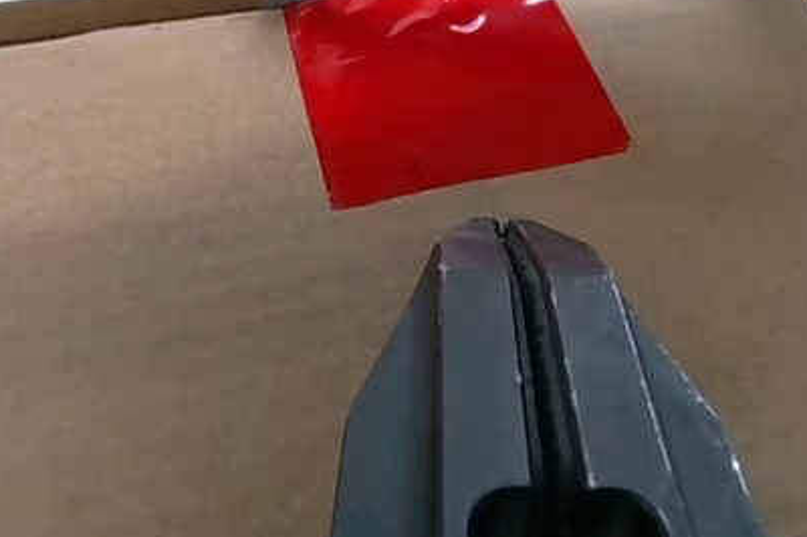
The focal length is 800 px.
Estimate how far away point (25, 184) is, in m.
0.12
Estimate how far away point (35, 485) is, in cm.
9.2
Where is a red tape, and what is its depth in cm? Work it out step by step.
Location: (446, 73)
Edges: (308, 112), (577, 42)
Size in pixels = √((577 − 308)² + (112 − 42)²) = 278 px
Actual size ≈ 5.2 cm
Distance from the camera = focal length × actual size / size in pixels = 800 × 5.2 / 278 = 15.0 cm
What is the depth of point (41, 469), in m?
0.09
